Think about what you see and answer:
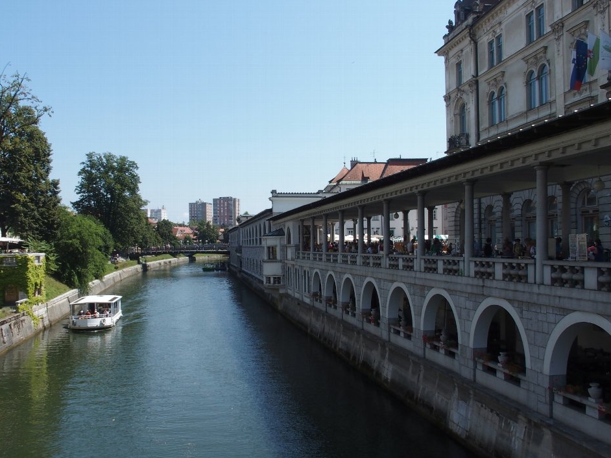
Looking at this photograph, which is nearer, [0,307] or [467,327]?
[467,327]

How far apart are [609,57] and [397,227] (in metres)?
53.4

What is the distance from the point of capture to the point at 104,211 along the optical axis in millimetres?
77907

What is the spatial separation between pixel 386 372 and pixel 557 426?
32.3 ft

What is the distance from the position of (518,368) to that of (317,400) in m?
8.92

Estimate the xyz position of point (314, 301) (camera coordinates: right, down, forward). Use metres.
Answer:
(0.55, 4.54, 35.43)

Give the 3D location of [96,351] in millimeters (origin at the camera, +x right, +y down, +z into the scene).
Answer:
(-11296, 6609, 30351)

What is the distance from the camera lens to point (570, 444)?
11.0 m

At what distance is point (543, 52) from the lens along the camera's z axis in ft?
84.2

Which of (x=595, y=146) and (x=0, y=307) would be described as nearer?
(x=595, y=146)

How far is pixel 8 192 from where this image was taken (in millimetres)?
45087

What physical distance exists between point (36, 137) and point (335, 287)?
2902cm

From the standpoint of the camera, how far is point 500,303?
14437 millimetres

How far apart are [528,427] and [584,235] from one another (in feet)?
14.4

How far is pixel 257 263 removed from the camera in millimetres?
64163

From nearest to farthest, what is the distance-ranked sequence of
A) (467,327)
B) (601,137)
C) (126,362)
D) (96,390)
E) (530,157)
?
1. (601,137)
2. (530,157)
3. (467,327)
4. (96,390)
5. (126,362)

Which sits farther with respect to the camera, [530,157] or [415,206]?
[415,206]

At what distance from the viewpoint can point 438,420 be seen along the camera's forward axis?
1661cm

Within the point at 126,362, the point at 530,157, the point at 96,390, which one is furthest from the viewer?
the point at 126,362

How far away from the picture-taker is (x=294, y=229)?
44.4 m

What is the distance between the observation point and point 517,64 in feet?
91.1

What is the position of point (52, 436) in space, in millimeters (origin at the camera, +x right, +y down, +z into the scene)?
(-7811, 6414, 17242)

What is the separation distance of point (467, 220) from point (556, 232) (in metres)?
10.4
